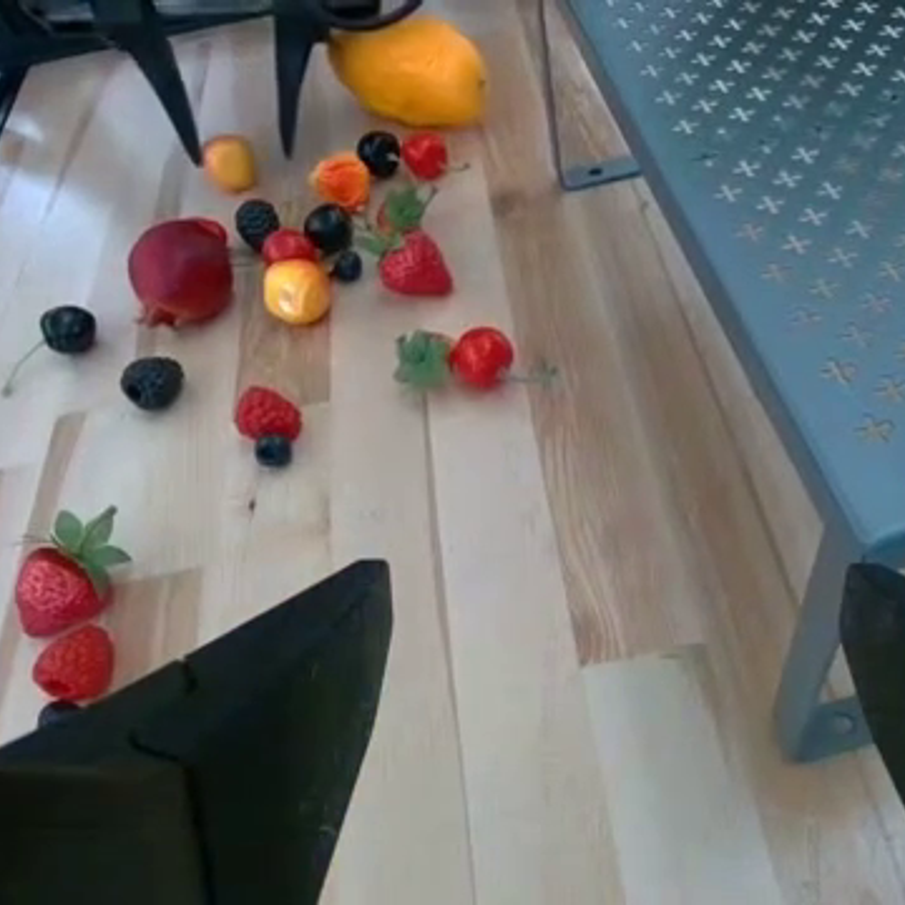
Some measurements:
Operator: how far ahead of the gripper tips is the red strawberry at (x=74, y=669) along its axis
No need to be exact. Say it as you would aloud.
Robot: fourteen centimetres
Operator: how far ahead of the gripper tips is the blueberry at (x=275, y=451) along its axis
No need to be exact. Say it as you would aloud.
Robot: twenty-two centimetres
Operator: Which way should the end effector shift to line up with the red strawberry at (x=74, y=669), left or right?
Robot: left
